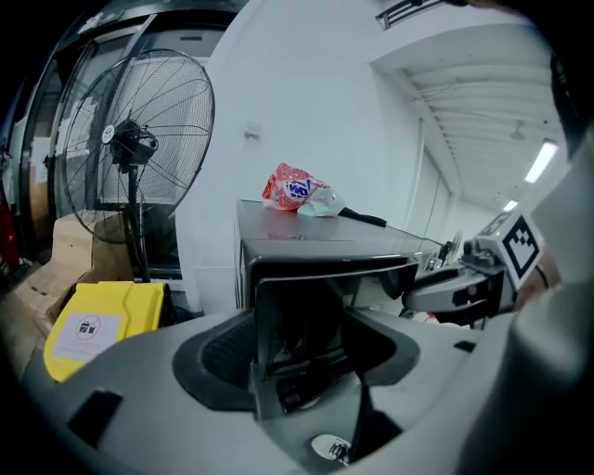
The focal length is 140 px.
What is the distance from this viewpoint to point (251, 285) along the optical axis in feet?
0.298

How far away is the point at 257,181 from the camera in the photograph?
775 millimetres

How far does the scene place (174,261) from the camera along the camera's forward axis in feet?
3.318

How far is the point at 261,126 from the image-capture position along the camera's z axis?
666mm

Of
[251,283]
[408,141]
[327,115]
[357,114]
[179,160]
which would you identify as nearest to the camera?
[251,283]

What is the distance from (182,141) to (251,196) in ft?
1.554

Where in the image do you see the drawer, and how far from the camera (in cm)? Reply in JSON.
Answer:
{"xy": [311, 301], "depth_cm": 9.3}

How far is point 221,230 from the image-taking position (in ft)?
2.538

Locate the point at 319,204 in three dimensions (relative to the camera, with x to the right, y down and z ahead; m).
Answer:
(0.060, -0.090, 0.369)

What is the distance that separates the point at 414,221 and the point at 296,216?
2229 millimetres

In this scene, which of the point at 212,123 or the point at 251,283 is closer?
the point at 251,283

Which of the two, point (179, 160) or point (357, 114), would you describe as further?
point (357, 114)

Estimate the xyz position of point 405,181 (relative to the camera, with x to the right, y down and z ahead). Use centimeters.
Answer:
(128.5, -67.7, 136.2)

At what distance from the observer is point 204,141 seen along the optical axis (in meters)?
0.369

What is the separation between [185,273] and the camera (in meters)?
0.738

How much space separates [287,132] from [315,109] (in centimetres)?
27.5

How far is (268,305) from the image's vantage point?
0.279ft

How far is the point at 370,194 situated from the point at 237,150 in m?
1.139
